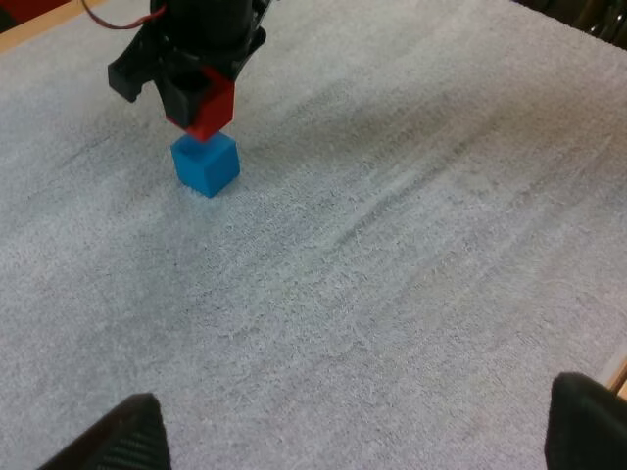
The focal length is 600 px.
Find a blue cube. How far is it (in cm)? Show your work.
Position in the image: (208, 165)
Opposite edges: (176, 169), (238, 161)
Apparent span = √((238 − 176)² + (169 − 161)²) = 63 px
Physical span ≈ 5.4 cm
Distance from the camera = focal length × physical span ÷ apparent span = 600 × 5.4 ÷ 63 = 51.4 cm
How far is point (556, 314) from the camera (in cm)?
45.0
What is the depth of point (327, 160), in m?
0.551
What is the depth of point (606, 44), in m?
0.658
